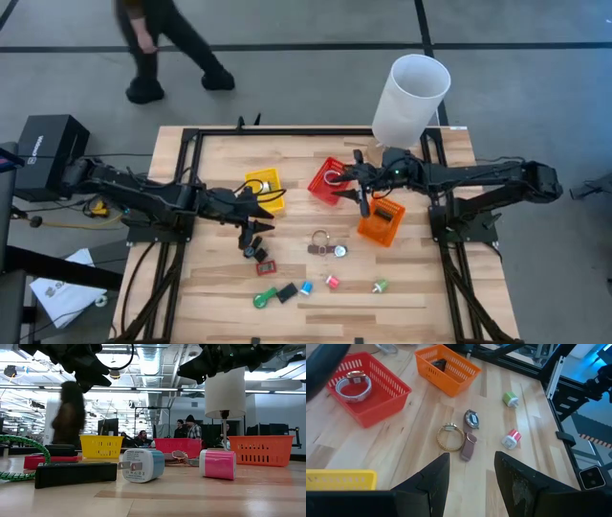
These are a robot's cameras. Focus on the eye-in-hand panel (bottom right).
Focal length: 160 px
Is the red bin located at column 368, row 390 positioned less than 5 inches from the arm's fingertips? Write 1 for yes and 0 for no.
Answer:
0
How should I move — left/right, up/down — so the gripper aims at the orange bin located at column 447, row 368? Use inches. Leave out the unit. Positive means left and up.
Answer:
2.0, 3.0
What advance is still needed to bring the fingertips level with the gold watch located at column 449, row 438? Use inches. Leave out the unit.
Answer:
8.3
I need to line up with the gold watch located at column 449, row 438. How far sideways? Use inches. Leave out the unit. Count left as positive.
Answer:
1.3
